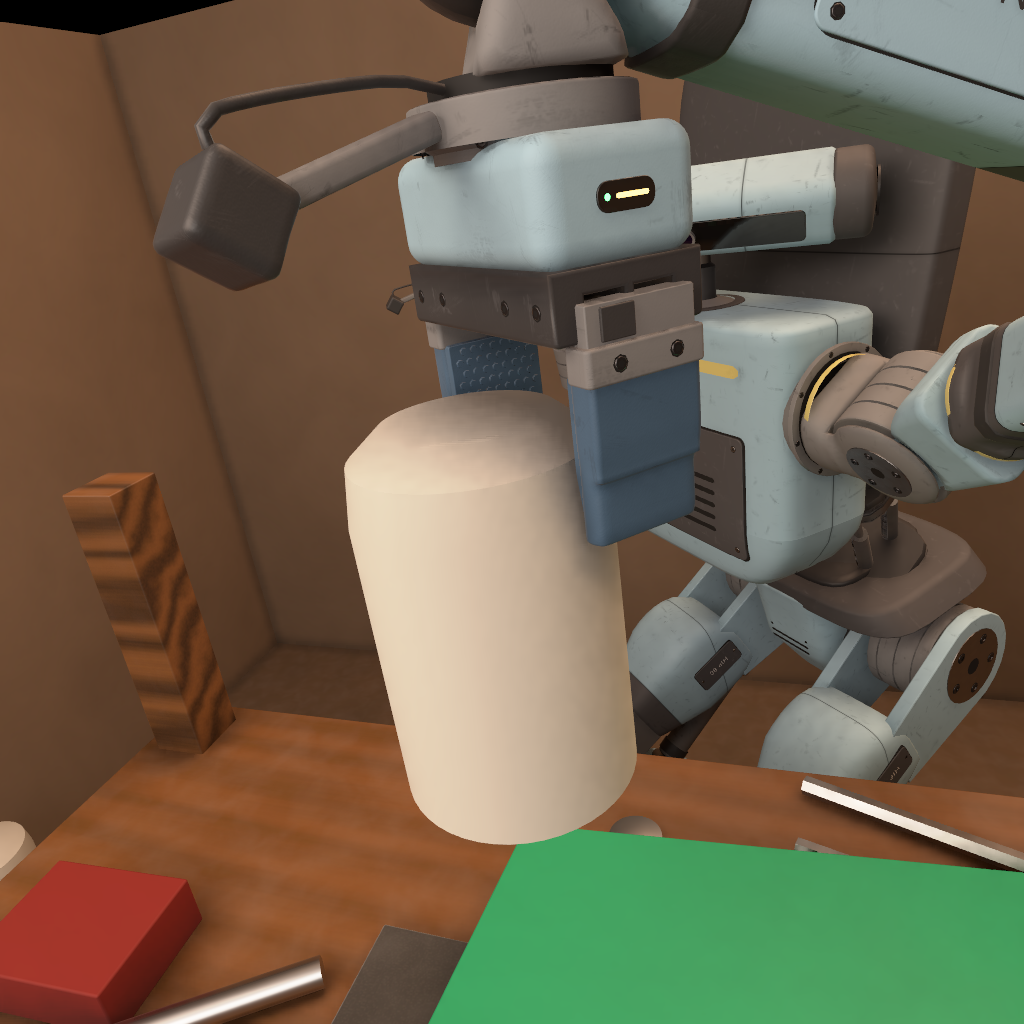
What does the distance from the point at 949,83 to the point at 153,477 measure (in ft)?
2.416

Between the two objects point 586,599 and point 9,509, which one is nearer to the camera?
point 586,599

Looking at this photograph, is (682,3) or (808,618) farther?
(808,618)

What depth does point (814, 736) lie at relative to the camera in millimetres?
1009

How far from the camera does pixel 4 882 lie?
714 millimetres

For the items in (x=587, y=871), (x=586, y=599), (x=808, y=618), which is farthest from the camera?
(x=808, y=618)

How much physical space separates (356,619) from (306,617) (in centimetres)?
18.9

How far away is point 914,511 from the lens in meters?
1.839

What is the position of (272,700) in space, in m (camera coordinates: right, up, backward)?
(-0.718, -0.565, -2.382)

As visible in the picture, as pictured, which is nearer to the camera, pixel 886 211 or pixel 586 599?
pixel 586 599

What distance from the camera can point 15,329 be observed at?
178.9 centimetres

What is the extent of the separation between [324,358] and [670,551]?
42.11 inches

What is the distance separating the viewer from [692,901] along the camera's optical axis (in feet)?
1.705

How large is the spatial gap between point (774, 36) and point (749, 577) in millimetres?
764

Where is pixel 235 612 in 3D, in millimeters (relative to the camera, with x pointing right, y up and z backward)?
(-868, -315, -2492)

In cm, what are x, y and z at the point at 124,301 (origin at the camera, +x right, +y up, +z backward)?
(-101.2, 55.0, -207.4)

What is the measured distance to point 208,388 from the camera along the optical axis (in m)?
2.342

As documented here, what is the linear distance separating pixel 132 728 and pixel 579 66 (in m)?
2.267

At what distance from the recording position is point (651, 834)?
2.162 ft

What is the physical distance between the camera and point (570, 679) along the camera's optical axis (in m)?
0.254

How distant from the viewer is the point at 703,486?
3.007 feet

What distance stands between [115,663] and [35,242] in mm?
1042

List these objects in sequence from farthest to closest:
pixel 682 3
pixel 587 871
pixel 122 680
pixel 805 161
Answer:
pixel 122 680 > pixel 805 161 > pixel 587 871 > pixel 682 3
